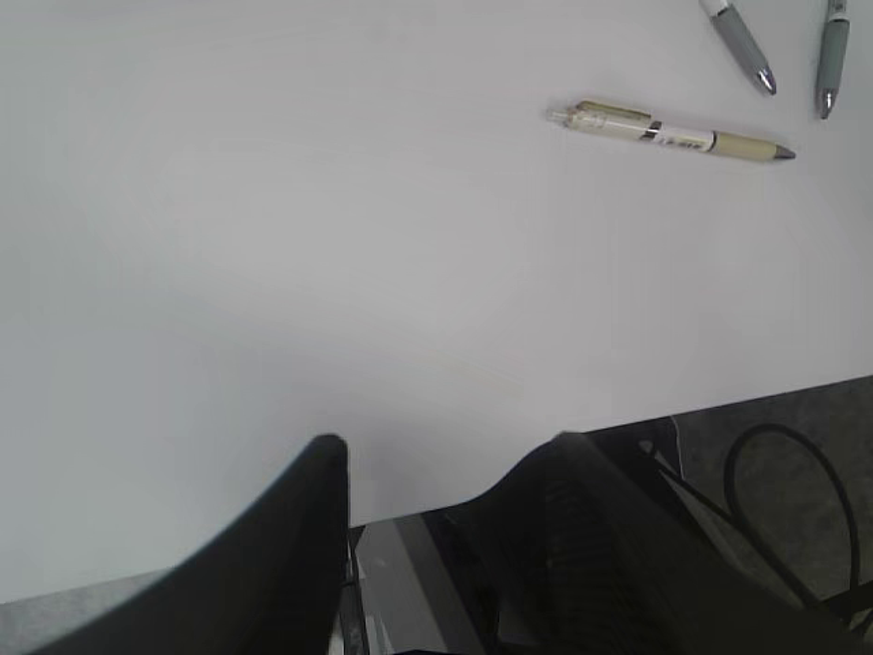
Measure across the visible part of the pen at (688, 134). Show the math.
Real size: about 14.1 cm
Endpoints: (553, 110), (794, 154)
Apparent size = sqrt((794 - 553)^2 + (154 - 110)^2) = 245 px
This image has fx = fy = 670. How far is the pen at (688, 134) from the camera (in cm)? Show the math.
Depth = focal length * real size / apparent size = 670 * 14.1 / 245 = 38.6 cm
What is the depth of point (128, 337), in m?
0.323
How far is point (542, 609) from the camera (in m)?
0.618
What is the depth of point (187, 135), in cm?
32.5
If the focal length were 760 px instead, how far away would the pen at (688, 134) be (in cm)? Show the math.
Depth = focal length * real size / apparent size = 760 * 14.1 / 245 = 43.7 cm
